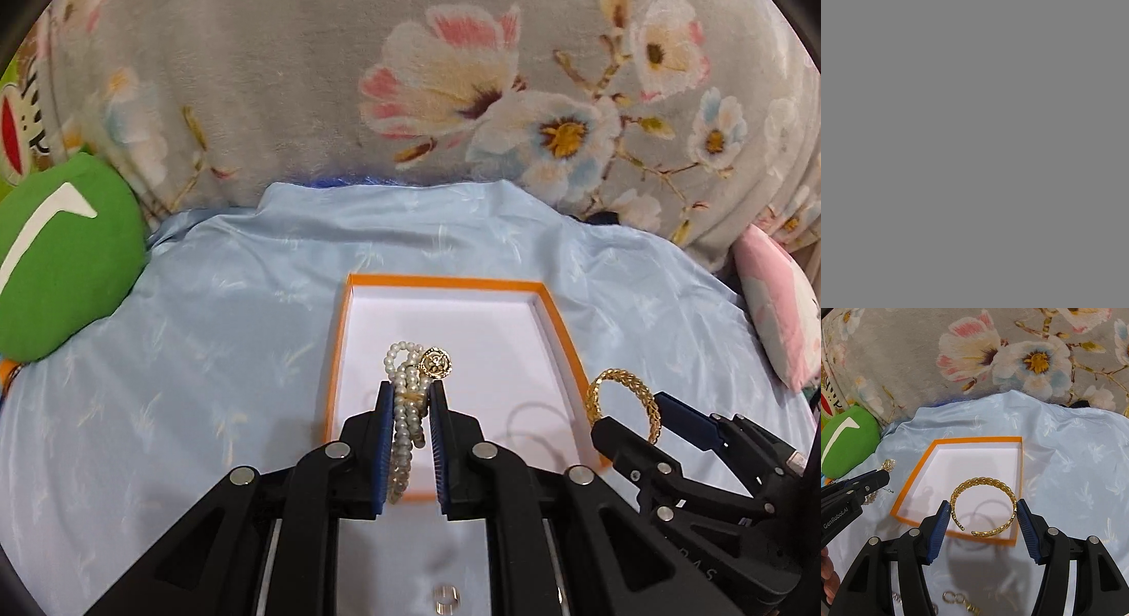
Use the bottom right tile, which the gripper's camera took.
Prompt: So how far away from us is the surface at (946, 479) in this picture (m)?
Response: I'd estimate 0.29 m.

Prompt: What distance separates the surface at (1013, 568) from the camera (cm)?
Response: Depth: 14 cm.

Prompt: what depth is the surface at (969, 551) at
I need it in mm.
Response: Maybe 175 mm.

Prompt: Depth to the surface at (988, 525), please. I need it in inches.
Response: It's 8 in away.

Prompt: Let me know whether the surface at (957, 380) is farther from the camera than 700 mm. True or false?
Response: False.

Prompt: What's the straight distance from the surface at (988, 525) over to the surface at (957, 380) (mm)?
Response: Around 373 mm, point to point.

